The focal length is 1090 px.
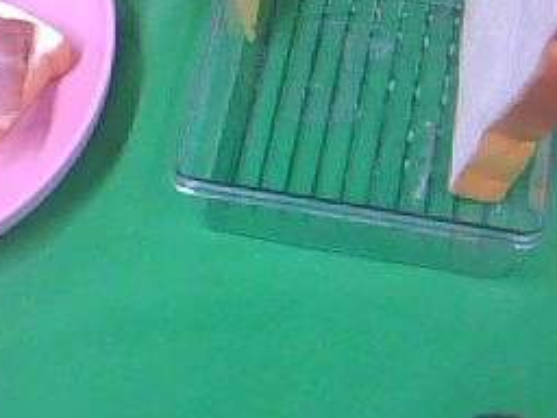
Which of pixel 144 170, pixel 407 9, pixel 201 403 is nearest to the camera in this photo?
pixel 201 403

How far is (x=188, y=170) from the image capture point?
0.400 m

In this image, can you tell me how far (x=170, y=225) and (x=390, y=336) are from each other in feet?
0.312

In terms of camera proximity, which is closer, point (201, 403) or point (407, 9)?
point (201, 403)

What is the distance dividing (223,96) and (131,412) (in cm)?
13.4

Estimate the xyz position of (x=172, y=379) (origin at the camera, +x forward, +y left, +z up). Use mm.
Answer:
(399, 39, -63)

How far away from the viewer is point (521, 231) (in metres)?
0.383

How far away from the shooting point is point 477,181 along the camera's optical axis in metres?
0.415

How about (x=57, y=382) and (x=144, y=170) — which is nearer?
(x=57, y=382)

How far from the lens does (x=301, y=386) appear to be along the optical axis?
39.8 centimetres

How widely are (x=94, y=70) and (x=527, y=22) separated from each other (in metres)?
0.171

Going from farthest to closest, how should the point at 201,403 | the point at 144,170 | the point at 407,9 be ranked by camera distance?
the point at 407,9 > the point at 144,170 > the point at 201,403

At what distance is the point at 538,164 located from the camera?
404 mm

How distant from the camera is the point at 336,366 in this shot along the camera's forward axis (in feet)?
1.315

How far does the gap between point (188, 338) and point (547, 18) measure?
16.8 centimetres

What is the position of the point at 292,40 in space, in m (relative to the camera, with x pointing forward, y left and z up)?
(0.464, -0.006, 0.072)

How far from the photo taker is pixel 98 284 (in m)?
0.416

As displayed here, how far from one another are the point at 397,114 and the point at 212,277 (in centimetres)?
10.2

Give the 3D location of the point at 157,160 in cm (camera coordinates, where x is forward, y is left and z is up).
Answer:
(44.0, 4.9, 2.0)

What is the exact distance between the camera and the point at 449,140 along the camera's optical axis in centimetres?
44.1

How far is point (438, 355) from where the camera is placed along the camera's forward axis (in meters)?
0.403
